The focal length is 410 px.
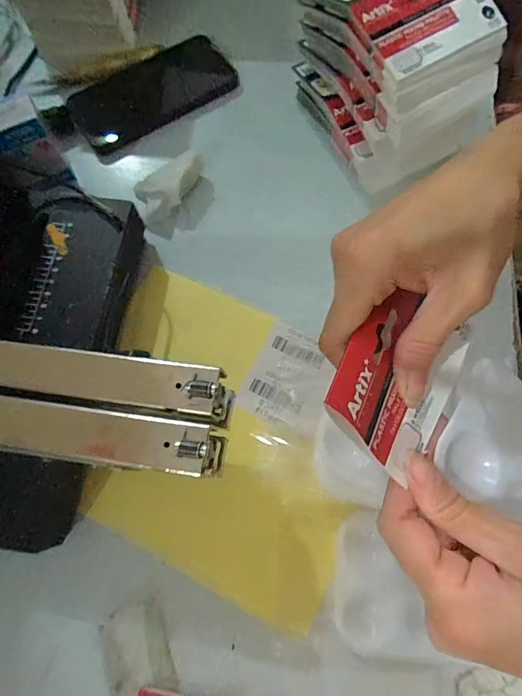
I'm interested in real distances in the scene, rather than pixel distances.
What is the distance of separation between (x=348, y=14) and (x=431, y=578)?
357mm

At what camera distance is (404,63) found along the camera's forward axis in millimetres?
288

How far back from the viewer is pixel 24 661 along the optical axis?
27.4 centimetres

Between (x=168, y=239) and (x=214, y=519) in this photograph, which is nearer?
(x=214, y=519)

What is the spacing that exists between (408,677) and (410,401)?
19.9 centimetres

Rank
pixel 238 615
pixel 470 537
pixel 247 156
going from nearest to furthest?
pixel 470 537
pixel 238 615
pixel 247 156

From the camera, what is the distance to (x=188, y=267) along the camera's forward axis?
364 mm

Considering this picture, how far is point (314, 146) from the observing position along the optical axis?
15.61 inches

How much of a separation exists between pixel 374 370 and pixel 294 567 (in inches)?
7.03

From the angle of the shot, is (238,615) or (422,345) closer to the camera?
(422,345)

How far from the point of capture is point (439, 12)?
29.5 cm

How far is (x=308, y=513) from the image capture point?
29.1 centimetres

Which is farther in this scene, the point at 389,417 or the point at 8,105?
the point at 8,105

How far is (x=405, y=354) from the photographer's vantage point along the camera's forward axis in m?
0.19

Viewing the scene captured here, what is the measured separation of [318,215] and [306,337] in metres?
0.12

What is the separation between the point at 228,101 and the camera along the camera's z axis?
412 mm

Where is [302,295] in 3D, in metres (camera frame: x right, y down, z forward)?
(0.035, -0.045, 0.350)

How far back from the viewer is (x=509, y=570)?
0.518 ft

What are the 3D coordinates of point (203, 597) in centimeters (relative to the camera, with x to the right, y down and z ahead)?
(-4.0, 17.1, 28.1)

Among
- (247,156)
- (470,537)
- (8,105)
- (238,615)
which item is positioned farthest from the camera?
(247,156)

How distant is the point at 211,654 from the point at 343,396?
218 millimetres

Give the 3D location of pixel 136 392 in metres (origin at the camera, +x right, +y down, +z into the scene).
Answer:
(-0.065, 0.023, 0.213)

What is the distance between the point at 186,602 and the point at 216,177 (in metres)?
0.35
